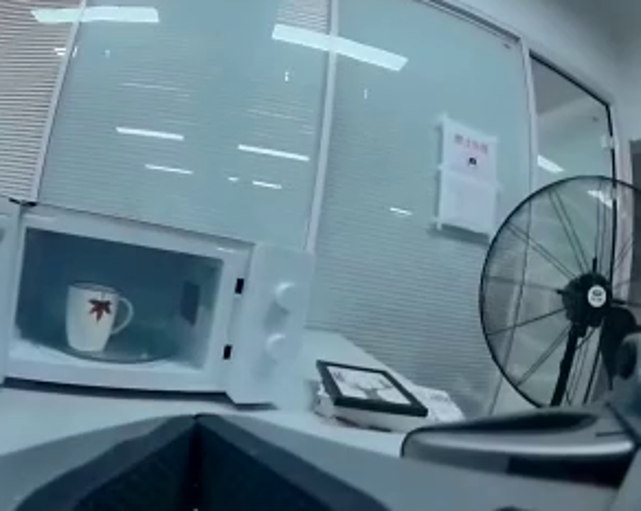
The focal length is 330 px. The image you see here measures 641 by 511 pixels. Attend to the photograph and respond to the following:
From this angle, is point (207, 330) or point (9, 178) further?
point (9, 178)

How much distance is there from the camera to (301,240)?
1255 millimetres

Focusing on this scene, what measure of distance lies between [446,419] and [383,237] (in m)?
0.902

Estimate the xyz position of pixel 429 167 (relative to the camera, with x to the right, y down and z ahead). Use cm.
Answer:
(46.3, -35.8, 143.6)

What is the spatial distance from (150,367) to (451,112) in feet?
5.147

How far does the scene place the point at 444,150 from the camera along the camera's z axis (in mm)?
1461

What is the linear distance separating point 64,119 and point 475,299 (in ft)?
6.163

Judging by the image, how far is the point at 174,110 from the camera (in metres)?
1.100

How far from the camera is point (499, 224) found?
1563 millimetres

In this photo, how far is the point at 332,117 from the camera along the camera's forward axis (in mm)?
1297

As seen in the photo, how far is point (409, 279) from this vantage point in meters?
1.404

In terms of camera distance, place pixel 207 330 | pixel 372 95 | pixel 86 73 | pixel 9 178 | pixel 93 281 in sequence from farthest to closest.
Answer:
pixel 372 95 → pixel 86 73 → pixel 9 178 → pixel 207 330 → pixel 93 281

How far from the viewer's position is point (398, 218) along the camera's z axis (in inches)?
54.53

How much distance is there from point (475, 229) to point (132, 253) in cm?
145.1

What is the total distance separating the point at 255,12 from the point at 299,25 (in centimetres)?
19.1

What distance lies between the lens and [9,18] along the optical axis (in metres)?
0.852

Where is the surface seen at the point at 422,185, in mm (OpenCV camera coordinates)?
(426, -283, 1423)

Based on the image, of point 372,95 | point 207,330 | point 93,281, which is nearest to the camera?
point 93,281

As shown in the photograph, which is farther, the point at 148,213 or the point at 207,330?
the point at 148,213

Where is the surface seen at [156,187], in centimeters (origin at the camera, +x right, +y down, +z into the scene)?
(-57.5, -25.5, 108.1)

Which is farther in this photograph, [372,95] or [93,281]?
[372,95]

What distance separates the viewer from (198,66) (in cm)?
112.9

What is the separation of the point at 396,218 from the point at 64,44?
5.099 ft
